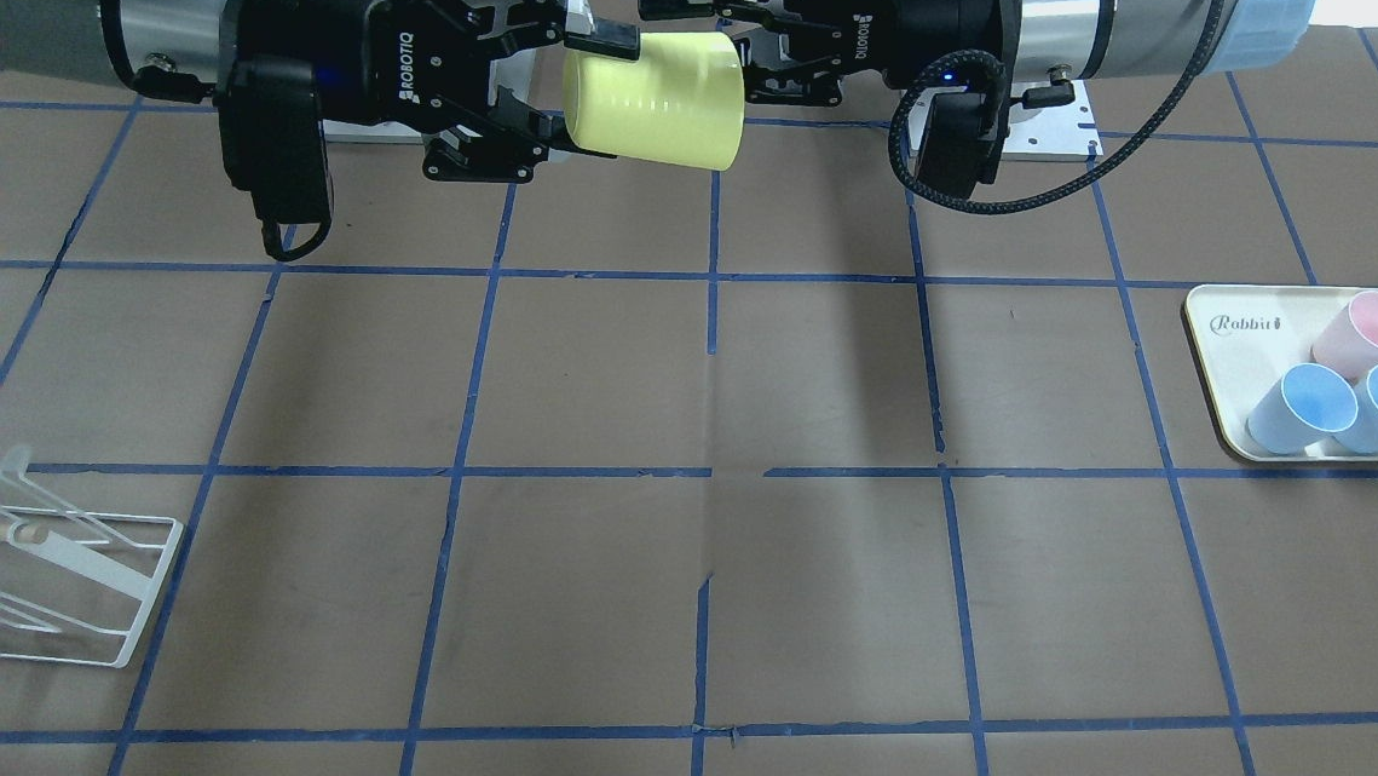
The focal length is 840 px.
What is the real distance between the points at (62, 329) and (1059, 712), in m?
1.082
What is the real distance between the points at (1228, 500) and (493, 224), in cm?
86.2
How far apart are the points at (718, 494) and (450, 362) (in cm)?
32.4
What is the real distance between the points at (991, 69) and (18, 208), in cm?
111.9
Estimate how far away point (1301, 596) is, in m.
0.823
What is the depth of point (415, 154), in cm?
103.9
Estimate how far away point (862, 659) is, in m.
0.770
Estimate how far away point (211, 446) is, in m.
0.838
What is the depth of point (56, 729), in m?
0.706
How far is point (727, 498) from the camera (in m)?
0.837
